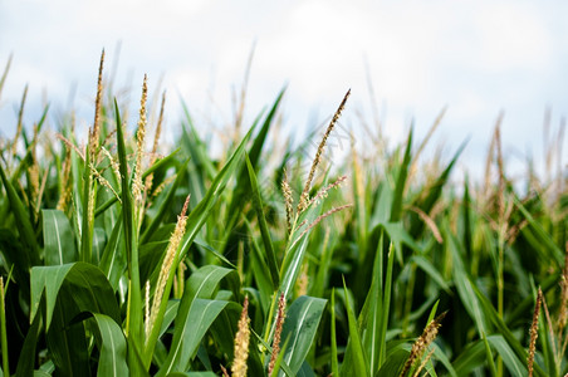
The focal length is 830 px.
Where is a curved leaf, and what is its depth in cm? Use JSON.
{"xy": [81, 292], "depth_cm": 153.6}
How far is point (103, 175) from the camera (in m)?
1.908
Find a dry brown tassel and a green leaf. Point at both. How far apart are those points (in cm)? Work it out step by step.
Dry brown tassel: pixel (319, 155), depth: about 142.2 cm
Green leaf: pixel (211, 197), depth: about 161.0 cm
Difference across the image: about 21.4 cm
Depth difference = 161.0 - 142.2 = 18.8 cm
Total distance = sqrt(difference across the image^2 + depth difference^2) = sqrt(21.4^2 + 18.8^2) = 28.5 cm
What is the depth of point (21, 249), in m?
1.832
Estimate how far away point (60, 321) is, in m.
1.588
